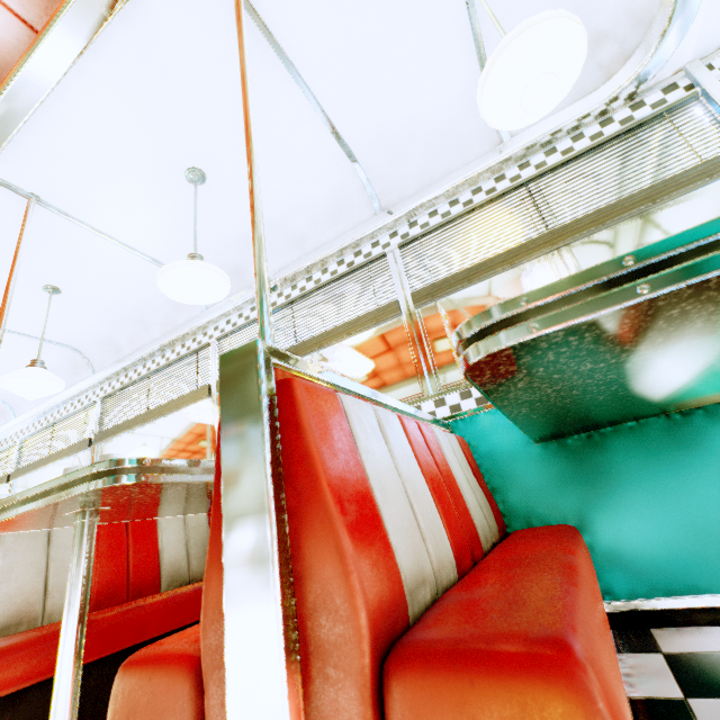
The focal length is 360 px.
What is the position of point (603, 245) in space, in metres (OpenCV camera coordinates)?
(1.44, -0.67, 2.12)

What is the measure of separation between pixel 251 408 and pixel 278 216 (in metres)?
2.67

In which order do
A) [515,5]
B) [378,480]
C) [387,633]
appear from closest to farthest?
[387,633] → [378,480] → [515,5]

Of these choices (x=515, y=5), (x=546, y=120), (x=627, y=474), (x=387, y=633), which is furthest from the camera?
(x=546, y=120)

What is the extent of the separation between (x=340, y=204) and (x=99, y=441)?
3.72 metres

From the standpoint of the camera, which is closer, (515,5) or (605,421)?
(605,421)

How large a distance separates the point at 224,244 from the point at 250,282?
0.40 meters

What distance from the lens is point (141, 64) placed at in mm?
1977

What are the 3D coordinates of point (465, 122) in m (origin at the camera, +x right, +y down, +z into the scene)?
(0.74, -1.67, 2.53)

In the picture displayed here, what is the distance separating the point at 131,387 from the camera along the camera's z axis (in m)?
4.17

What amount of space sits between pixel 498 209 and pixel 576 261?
665mm

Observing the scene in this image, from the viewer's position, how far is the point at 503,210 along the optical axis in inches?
98.2

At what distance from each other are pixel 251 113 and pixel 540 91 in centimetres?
111

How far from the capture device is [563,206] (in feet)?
7.55

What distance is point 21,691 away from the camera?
1.38 metres

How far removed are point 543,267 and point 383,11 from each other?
5.55ft

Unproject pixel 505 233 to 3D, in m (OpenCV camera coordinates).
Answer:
(0.99, -0.86, 2.44)

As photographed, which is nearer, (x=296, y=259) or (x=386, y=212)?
(x=386, y=212)

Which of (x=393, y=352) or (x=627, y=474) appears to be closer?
(x=627, y=474)

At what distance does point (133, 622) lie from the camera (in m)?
1.74

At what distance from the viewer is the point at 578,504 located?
1.82 m

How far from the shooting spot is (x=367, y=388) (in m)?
1.31

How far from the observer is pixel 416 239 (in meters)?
2.73
